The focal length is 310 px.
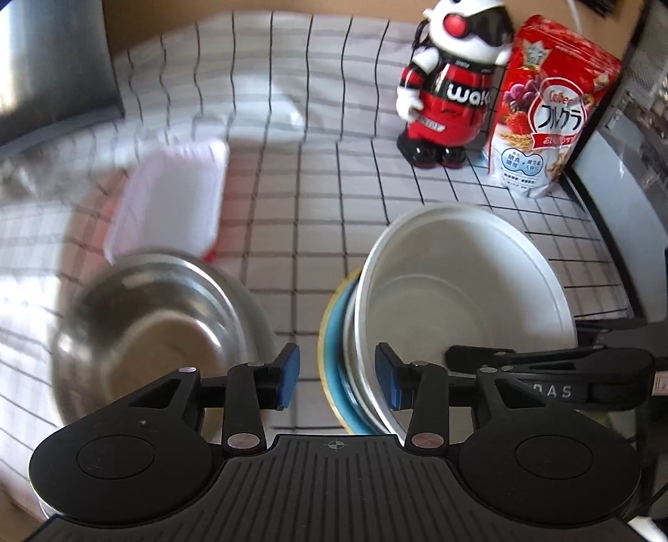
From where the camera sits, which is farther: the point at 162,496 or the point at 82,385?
the point at 82,385

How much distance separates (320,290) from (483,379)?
0.206 meters

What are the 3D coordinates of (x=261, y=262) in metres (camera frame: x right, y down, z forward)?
(-0.070, -0.012, 0.288)

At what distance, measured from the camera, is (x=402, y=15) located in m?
0.289

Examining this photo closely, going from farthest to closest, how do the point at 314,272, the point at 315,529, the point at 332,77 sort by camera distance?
the point at 332,77, the point at 314,272, the point at 315,529

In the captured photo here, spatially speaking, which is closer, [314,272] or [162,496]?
[162,496]

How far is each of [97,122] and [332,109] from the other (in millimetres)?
294

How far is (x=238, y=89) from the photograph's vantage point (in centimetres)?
32.4

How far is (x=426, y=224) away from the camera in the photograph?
158 mm

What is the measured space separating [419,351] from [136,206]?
318 millimetres

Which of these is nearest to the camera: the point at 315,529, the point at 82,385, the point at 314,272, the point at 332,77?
the point at 315,529

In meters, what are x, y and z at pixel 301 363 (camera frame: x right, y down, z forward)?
(-0.028, 0.071, 0.244)

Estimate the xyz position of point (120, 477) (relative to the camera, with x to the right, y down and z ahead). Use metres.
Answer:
(-0.043, 0.040, 0.041)

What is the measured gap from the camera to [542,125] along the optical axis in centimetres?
28.5

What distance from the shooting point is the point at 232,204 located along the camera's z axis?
32.2 centimetres

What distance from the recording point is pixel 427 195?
0.357 m

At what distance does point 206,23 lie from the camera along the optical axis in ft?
0.866

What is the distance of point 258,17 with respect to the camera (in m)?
0.270

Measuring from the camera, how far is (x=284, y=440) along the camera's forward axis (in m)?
0.062

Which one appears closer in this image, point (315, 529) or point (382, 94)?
point (315, 529)

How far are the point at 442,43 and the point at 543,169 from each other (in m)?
0.208

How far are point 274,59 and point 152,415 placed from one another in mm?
409

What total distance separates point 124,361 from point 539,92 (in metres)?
0.492
